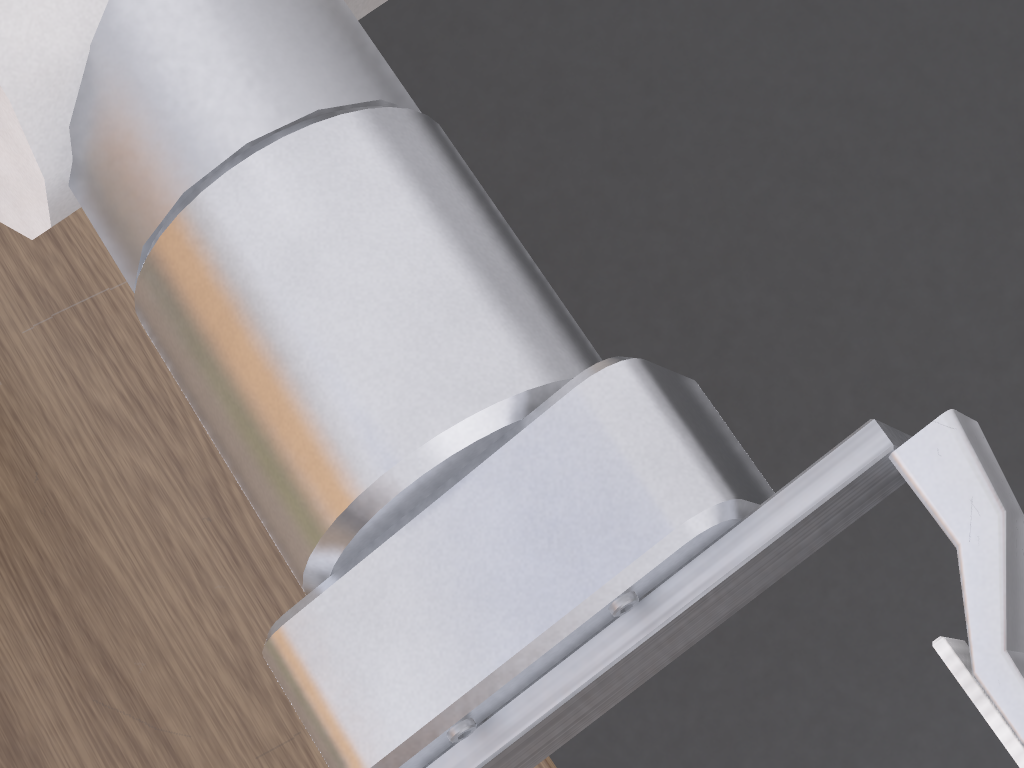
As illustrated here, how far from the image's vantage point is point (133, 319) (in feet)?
2.532

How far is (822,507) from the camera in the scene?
0.371 meters

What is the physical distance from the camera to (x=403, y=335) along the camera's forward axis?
1.258 feet

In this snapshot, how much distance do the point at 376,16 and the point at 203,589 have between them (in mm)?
1072

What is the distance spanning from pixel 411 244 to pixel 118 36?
0.066 m

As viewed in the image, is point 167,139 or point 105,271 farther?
point 105,271

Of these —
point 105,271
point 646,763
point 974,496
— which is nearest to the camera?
point 974,496

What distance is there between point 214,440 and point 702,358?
1159 mm

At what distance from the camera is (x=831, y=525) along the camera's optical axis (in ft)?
1.257

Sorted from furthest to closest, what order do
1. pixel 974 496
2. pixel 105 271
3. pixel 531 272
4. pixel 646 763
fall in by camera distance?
pixel 646 763, pixel 105 271, pixel 531 272, pixel 974 496

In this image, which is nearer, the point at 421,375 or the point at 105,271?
the point at 421,375

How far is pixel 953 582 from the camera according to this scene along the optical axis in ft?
4.770

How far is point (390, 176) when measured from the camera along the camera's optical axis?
0.399 m

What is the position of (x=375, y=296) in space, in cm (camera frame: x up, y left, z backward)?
(1.4, 2.2, -38.6)

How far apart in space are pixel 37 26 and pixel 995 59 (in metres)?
1.357

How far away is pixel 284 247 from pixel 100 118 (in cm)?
4.7

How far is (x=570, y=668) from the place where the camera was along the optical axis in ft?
1.254

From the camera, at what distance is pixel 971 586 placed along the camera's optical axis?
0.361m

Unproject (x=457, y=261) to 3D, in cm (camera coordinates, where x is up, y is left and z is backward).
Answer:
(2.0, 0.9, -39.3)

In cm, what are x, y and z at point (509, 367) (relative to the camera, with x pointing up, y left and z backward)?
(0.3, 0.0, -38.3)

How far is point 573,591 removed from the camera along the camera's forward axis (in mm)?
372

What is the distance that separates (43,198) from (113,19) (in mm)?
37
